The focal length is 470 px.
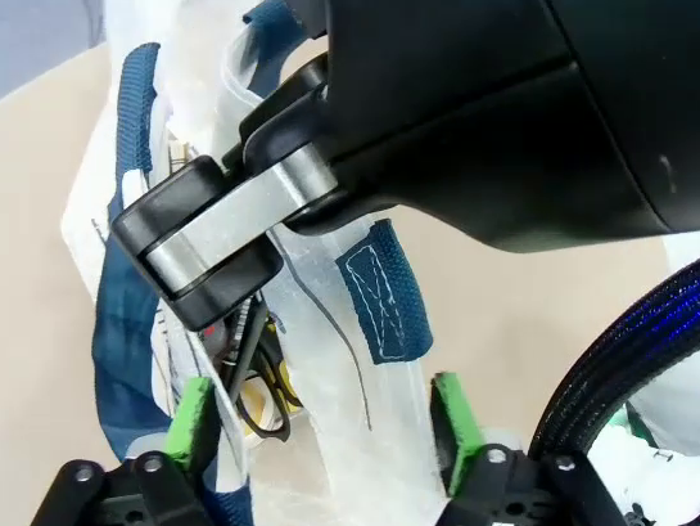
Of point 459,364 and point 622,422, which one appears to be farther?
point 622,422

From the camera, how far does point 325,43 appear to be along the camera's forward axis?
404 mm

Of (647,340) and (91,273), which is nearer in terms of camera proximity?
(647,340)

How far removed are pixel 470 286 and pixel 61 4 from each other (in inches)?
56.67

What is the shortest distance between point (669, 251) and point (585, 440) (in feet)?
2.190

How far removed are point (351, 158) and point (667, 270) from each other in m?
0.710

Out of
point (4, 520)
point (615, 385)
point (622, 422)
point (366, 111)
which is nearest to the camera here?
point (366, 111)

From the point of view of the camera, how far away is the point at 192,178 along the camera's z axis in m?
0.085

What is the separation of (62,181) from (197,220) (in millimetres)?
324

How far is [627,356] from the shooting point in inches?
3.33

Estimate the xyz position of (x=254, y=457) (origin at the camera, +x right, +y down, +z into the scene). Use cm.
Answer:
(-8.2, 16.8, 37.4)

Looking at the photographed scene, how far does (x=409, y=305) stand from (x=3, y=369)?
14.10 inches

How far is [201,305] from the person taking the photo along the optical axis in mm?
87

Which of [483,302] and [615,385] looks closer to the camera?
[615,385]

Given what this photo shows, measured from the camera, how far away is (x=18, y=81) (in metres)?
1.040

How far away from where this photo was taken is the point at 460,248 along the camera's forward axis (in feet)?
1.480

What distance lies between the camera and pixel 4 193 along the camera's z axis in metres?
0.307

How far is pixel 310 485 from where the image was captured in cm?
39.0

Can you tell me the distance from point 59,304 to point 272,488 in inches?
9.57

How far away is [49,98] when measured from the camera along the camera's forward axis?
32.0 cm

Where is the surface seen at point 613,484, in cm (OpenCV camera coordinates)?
(42.4, 34.7, 60.0)

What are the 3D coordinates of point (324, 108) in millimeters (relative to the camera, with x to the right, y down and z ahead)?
(-4, -25, 73)

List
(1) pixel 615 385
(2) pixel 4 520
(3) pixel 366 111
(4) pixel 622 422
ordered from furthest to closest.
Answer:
(4) pixel 622 422 → (2) pixel 4 520 → (1) pixel 615 385 → (3) pixel 366 111
